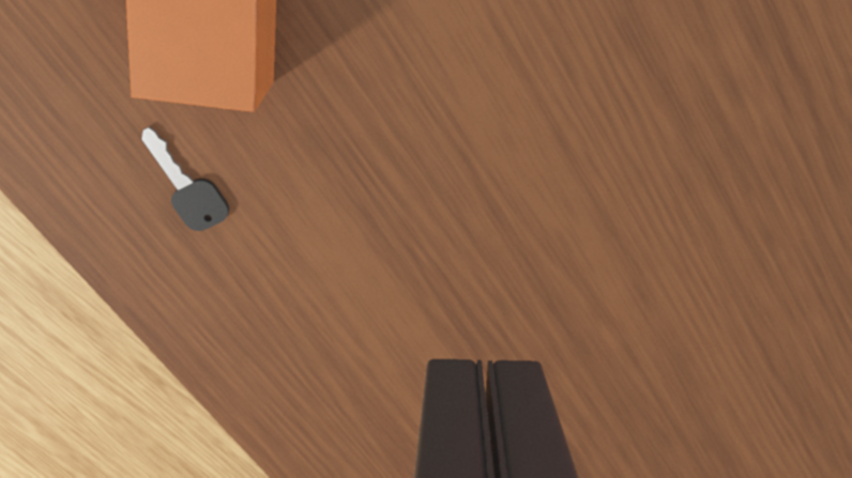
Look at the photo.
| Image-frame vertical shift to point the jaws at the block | Up. |
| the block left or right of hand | Left. |
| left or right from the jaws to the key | Left. |
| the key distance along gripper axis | 24.8 cm. |
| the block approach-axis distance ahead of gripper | 20.8 cm. |
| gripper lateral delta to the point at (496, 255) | Right by 2.7 cm. |
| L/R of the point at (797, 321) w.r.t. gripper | Right. |
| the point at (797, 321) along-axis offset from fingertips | 24.4 cm. |
